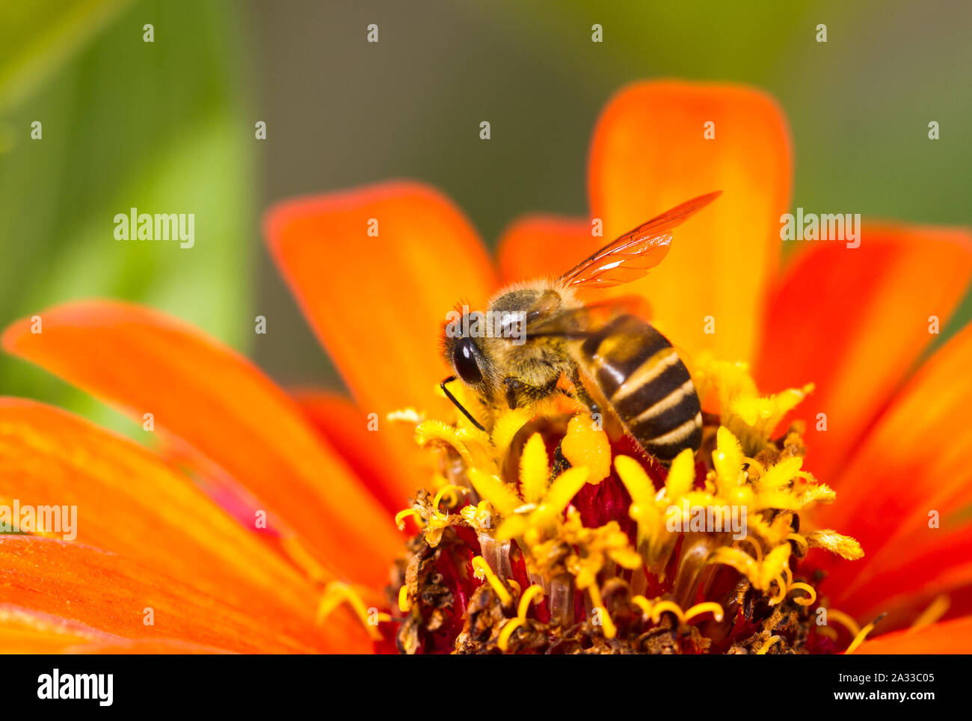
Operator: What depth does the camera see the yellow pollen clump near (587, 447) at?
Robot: 7.1 cm
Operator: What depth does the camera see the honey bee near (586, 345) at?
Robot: 7.1 cm
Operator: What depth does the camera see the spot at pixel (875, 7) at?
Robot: 10.1 cm
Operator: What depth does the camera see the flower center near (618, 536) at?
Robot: 6.8 cm
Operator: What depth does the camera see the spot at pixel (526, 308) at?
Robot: 7.3 cm
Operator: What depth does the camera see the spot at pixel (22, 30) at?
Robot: 7.2 cm
